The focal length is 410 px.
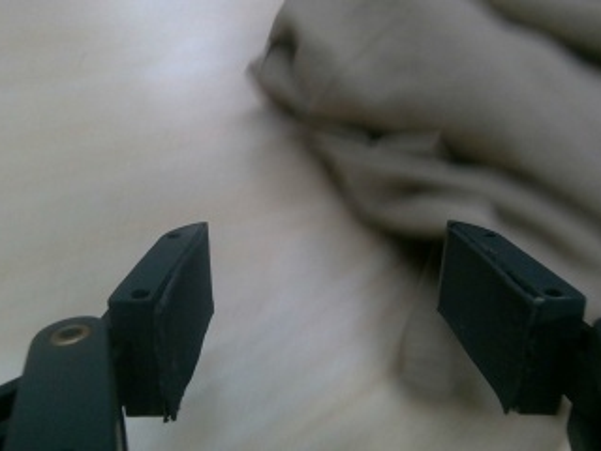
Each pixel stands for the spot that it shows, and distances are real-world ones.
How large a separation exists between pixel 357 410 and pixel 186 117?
15.5 cm

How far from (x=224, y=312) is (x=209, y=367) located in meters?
0.021

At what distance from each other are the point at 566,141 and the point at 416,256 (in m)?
0.076

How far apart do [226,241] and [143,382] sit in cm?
10.4

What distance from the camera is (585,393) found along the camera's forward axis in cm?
6.8

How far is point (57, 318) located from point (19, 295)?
17 millimetres

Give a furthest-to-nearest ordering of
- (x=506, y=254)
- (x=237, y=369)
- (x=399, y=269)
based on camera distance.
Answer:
(x=399, y=269), (x=237, y=369), (x=506, y=254)

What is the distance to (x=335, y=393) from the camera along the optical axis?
5.69 inches

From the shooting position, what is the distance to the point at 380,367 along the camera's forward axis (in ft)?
0.502

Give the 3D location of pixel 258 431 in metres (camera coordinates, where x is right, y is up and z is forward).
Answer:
(-0.014, -0.067, 0.132)

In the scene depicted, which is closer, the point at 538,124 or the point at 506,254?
the point at 506,254

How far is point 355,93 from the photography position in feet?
0.606

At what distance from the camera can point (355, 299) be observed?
0.167 m

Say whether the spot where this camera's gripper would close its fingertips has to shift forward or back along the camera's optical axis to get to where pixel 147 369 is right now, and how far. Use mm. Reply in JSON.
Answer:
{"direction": "back", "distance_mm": 46}

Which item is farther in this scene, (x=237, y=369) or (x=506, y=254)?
(x=237, y=369)

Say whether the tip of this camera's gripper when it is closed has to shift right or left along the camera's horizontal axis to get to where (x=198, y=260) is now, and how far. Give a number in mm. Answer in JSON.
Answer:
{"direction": "left", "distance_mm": 29}

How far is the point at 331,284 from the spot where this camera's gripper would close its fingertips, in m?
0.058

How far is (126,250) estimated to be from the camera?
6.22 inches

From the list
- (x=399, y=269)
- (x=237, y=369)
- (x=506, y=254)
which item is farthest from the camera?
(x=399, y=269)

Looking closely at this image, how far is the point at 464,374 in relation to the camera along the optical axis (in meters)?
0.152

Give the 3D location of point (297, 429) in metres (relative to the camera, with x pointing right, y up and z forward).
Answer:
(-0.001, -0.068, 0.135)

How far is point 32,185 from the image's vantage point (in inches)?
6.51

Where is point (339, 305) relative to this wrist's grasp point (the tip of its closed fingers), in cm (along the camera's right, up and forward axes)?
(0.9, -2.4, 5.0)

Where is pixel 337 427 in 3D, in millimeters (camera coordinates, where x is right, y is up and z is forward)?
(12, -69, 138)

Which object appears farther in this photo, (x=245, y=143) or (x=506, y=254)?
(x=245, y=143)

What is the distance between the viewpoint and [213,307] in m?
0.111

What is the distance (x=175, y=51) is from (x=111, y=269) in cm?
14.2
